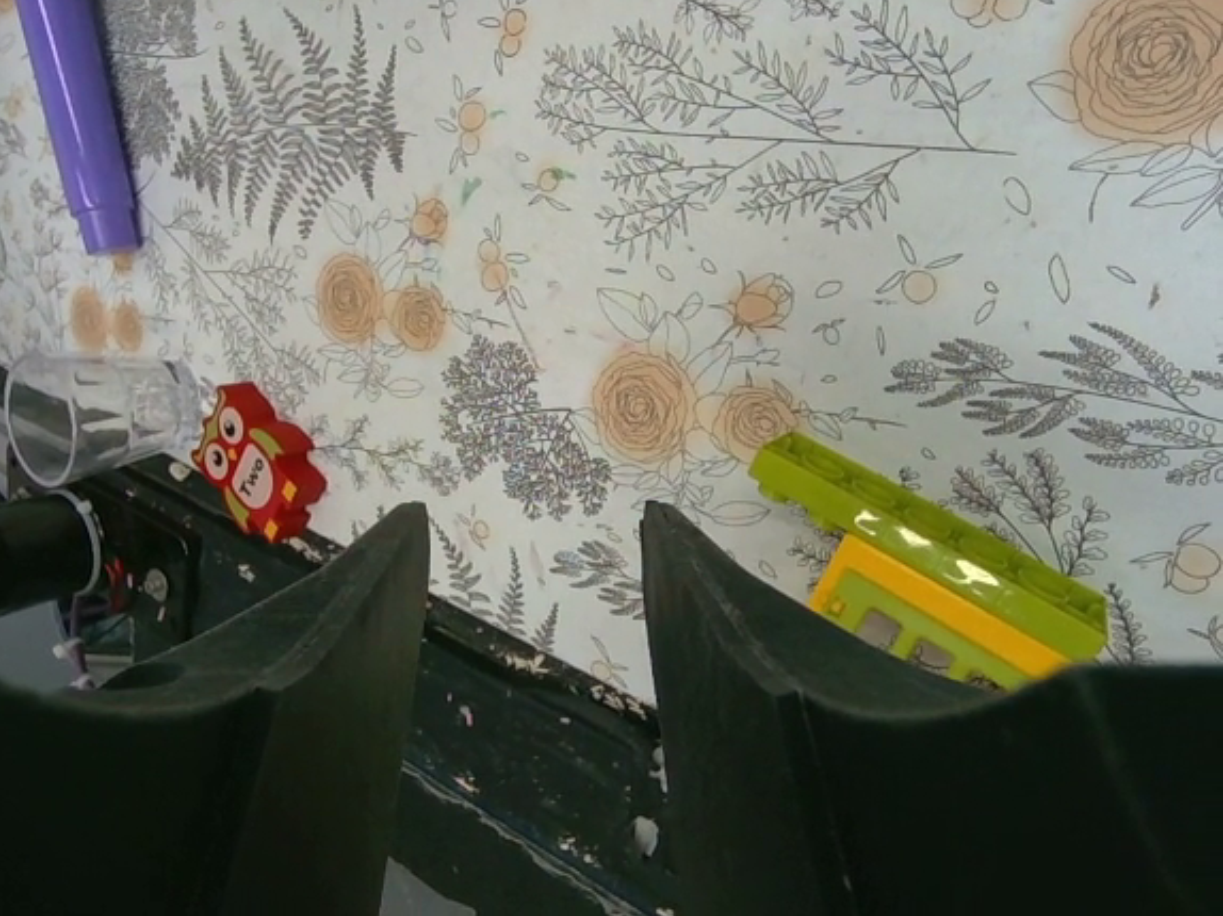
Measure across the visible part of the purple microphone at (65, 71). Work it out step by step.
Physical size ~ 3.3 cm
Edges: (37, 79), (103, 62)
Size in pixels = sqrt((103 - 37)**2 + (79 - 62)**2) = 68 px
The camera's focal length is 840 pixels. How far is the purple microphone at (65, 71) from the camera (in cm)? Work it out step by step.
Depth = focal length * physical size / size in pixels = 840 * 3.3 / 68 = 40.8 cm
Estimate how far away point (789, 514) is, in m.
0.269
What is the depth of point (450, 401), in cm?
34.1
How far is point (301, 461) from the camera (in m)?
0.388
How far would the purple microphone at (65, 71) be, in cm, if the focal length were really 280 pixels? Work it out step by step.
Depth = focal length * physical size / size in pixels = 280 * 3.3 / 68 = 13.6 cm
